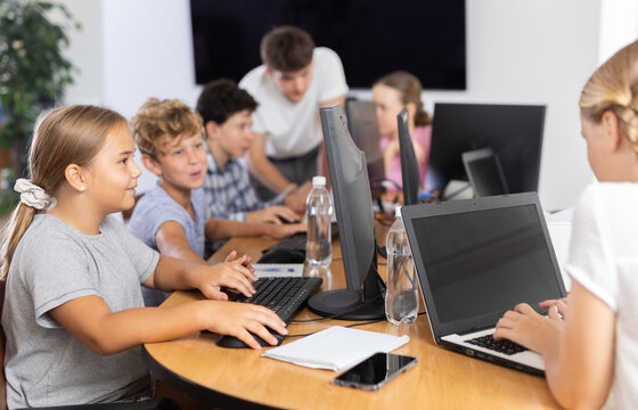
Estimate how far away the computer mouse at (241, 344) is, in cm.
113.4
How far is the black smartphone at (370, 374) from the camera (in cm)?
100.2
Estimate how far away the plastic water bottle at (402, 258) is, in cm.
129.3
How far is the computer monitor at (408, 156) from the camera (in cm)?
172.5
